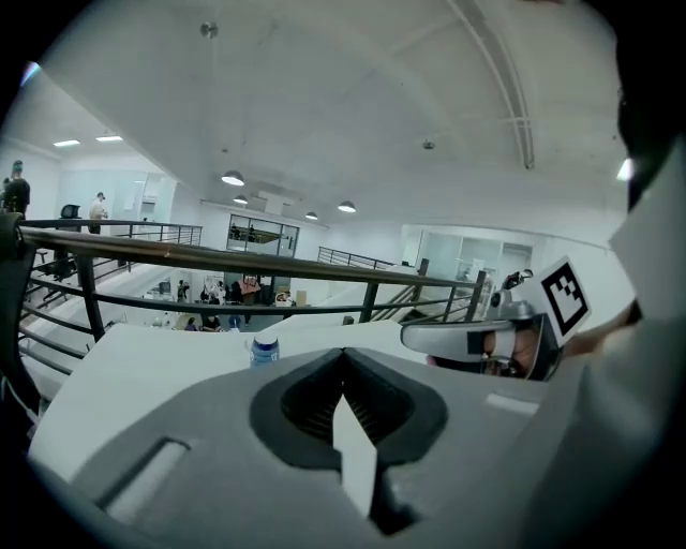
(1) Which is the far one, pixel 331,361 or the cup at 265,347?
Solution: The cup at 265,347
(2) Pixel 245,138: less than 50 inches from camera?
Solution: No
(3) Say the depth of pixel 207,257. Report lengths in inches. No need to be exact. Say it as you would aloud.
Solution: Nineteen inches
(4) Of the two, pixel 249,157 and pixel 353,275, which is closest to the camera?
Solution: Pixel 353,275
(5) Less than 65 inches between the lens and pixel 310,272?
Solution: Yes
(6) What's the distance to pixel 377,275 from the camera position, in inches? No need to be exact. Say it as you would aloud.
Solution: Thirty-six inches
